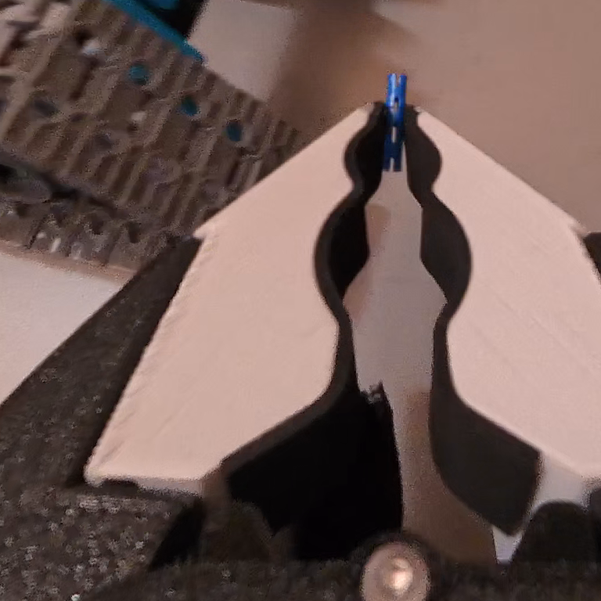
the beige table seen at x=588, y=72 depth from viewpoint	18.5 cm
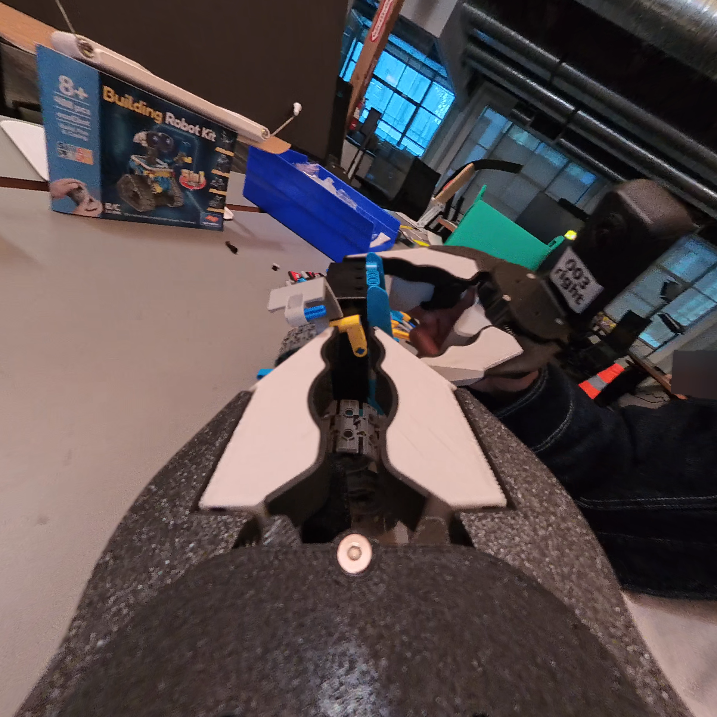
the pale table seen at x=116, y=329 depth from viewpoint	23.3 cm
